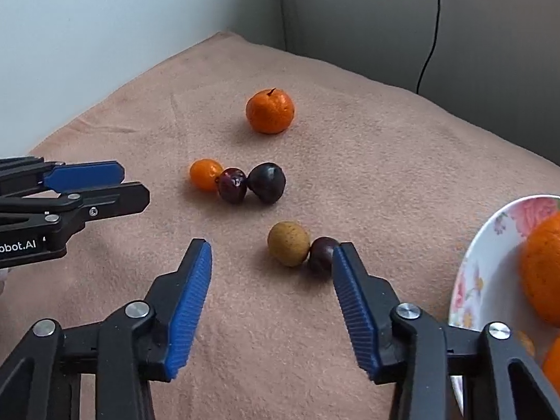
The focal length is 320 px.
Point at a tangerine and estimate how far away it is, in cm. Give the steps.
Location: (270, 111)
Endpoints: (246, 116), (295, 108)
Apparent size = sqrt((295 - 246)**2 + (116 - 108)**2) = 50 px
Real size ~ 4.2 cm
Distance from the camera = focal length * real size / apparent size = 320 * 4.2 / 50 = 26.9 cm
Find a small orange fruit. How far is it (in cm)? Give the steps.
Location: (205, 175)
Endpoints: (200, 190), (209, 159)
Apparent size = sqrt((209 - 200)**2 + (190 - 159)**2) = 32 px
Real size ~ 2.4 cm
Distance from the camera = focal length * real size / apparent size = 320 * 2.4 / 32 = 24.0 cm
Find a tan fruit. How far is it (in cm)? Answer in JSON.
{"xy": [289, 244], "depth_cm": 18.3}
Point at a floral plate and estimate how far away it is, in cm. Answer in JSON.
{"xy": [483, 256], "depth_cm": 14.8}
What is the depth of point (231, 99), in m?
0.32
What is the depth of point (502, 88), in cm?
32.2
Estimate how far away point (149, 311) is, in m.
0.07
